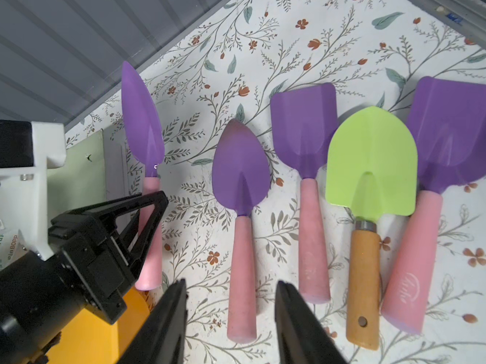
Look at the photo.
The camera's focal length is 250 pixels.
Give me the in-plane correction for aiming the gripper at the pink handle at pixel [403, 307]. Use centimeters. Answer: 12.0 centimeters to the right; 8.0 centimeters down
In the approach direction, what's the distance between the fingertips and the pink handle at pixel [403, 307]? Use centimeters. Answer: 5.0 centimeters
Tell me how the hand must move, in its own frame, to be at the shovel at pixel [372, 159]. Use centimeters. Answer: 13.2 centimeters to the right; 2.1 centimeters down; 15.0 centimeters forward
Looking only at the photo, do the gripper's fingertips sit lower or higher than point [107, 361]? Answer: higher
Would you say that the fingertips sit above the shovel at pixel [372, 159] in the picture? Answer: no
